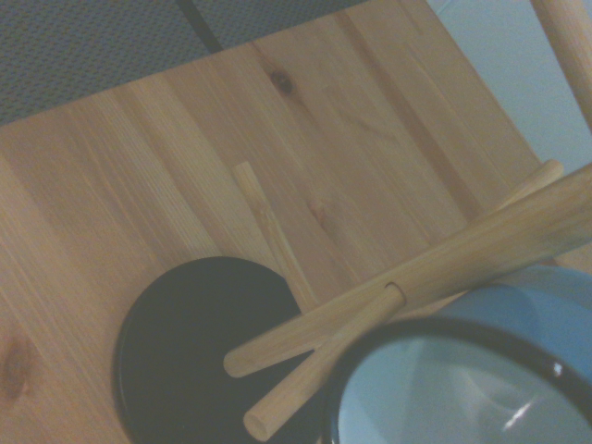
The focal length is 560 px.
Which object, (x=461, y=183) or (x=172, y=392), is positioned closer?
(x=172, y=392)

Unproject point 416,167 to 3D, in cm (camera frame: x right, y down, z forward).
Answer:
(12.0, -5.3, 55.6)

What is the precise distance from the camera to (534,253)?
0.539 feet

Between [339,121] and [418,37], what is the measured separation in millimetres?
183

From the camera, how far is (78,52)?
4.105ft

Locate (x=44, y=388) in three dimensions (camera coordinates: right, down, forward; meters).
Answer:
(-0.148, 0.100, 0.334)

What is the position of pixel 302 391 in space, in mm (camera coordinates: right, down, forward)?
(2, 52, 171)

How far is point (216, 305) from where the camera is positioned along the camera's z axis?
1.277 ft

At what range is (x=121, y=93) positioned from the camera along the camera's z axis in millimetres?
431

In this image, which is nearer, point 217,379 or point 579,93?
point 579,93

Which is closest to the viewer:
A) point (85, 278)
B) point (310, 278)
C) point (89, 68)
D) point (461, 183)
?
point (85, 278)

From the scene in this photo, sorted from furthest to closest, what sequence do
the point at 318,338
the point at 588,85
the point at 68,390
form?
the point at 68,390, the point at 318,338, the point at 588,85

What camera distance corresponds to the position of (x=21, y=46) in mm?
1189

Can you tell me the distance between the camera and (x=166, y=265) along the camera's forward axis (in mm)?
397

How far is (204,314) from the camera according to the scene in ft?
1.254

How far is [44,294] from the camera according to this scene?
35.3 centimetres

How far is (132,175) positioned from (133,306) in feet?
0.333

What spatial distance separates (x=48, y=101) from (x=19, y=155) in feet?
2.894

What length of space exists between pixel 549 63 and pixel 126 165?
70.8 cm

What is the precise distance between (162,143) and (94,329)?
150 mm

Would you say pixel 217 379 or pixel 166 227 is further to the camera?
pixel 166 227

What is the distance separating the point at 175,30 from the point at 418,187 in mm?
1060

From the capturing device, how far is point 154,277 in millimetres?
390
